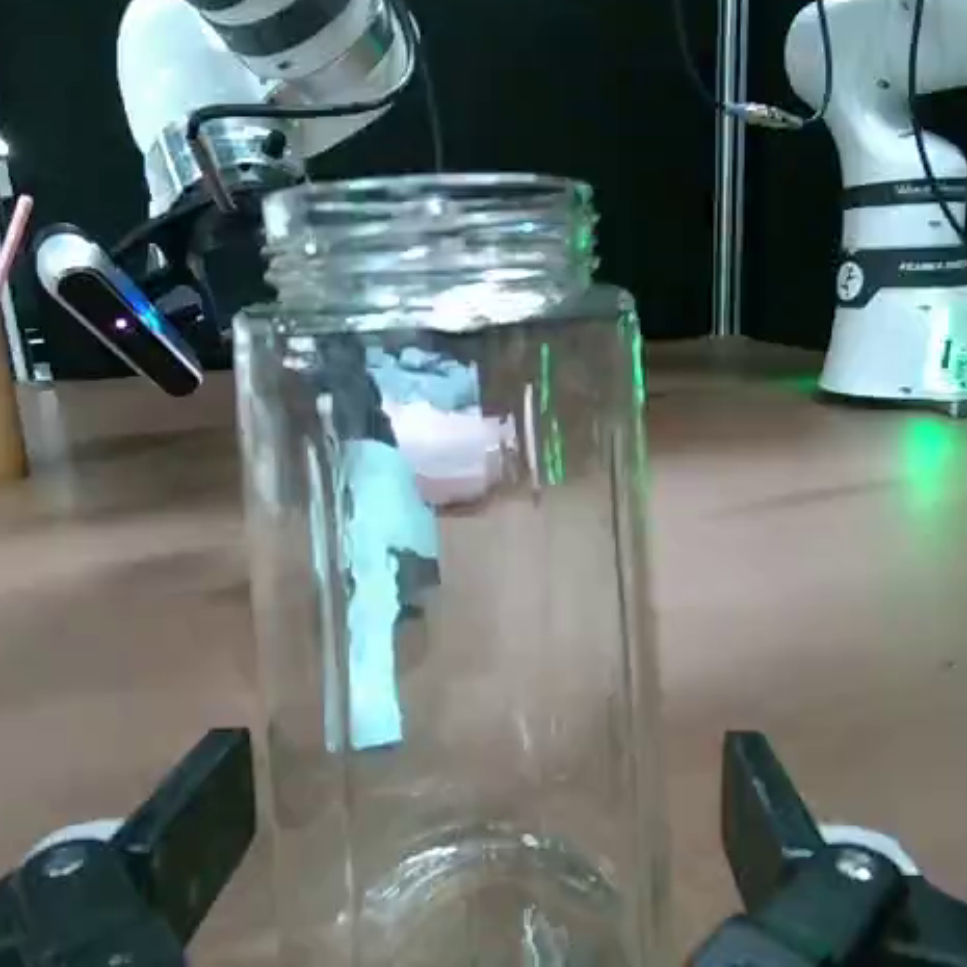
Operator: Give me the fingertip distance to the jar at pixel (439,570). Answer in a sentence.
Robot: From the end effector fingertips to the jar at pixel (439,570) it is 50 millimetres.
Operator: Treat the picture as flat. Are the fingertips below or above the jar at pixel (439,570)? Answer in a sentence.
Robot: In the picture, the fingertips are below the jar at pixel (439,570).
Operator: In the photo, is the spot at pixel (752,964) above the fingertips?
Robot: No.
